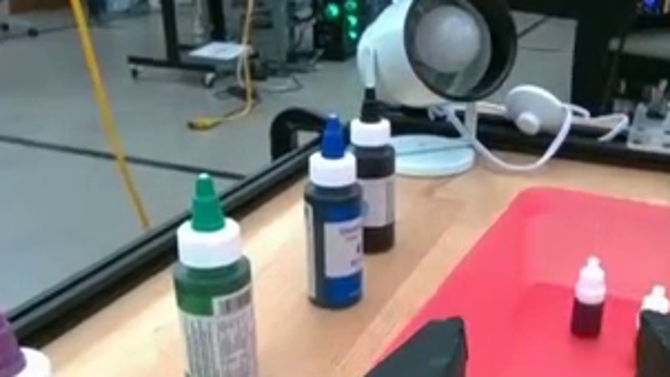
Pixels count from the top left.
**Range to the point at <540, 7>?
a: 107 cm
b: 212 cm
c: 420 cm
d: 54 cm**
a

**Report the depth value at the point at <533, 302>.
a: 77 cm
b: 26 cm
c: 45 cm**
c

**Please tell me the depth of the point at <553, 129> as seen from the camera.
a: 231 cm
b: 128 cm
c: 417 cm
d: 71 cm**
d

